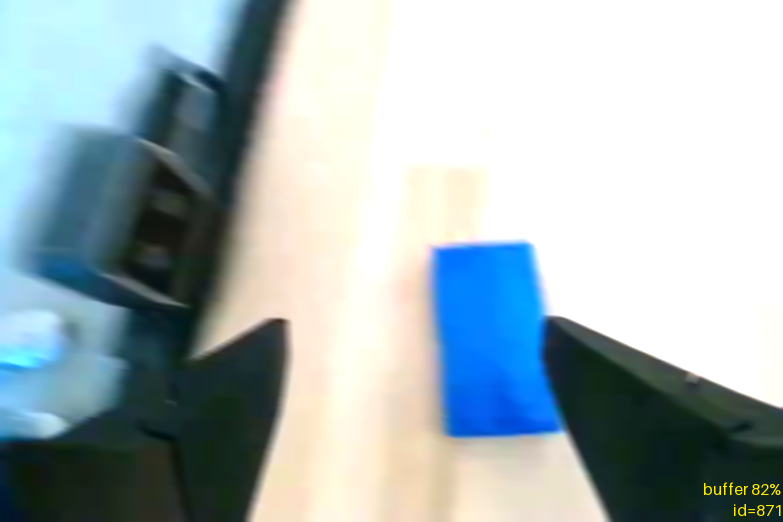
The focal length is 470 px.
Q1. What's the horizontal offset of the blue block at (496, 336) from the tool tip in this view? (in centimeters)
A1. right 2.8 centimeters

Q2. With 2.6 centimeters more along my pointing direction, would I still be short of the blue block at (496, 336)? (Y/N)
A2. Y

